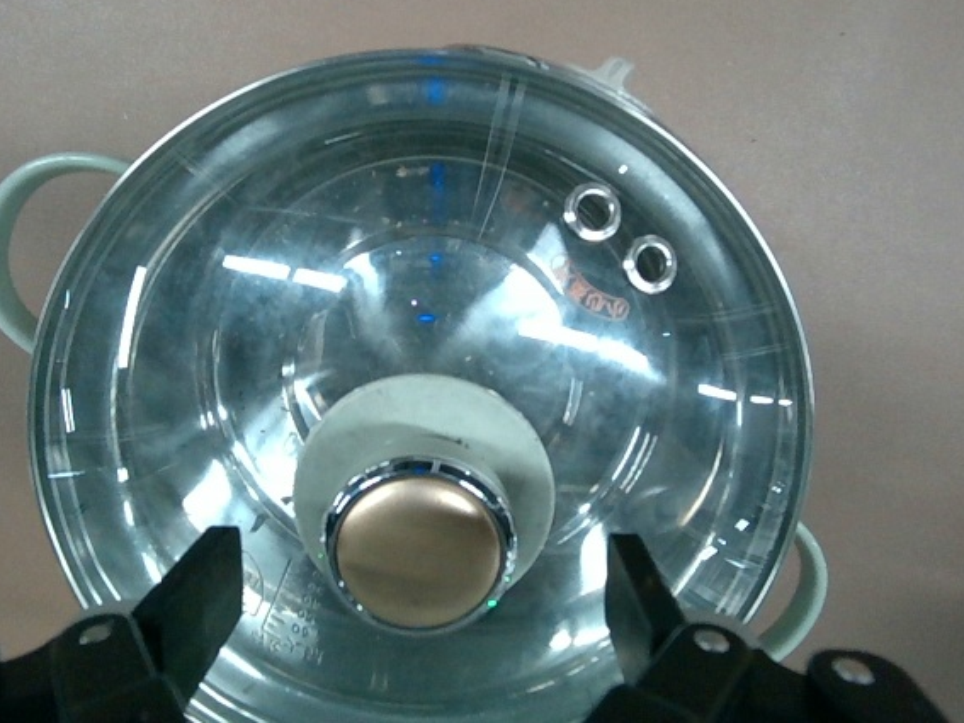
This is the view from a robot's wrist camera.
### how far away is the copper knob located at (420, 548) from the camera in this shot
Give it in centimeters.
15 centimeters

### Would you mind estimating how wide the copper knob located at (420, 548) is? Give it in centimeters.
4 centimeters

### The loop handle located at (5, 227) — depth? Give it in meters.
0.20 meters

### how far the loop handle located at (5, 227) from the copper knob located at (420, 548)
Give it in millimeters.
165 millimeters

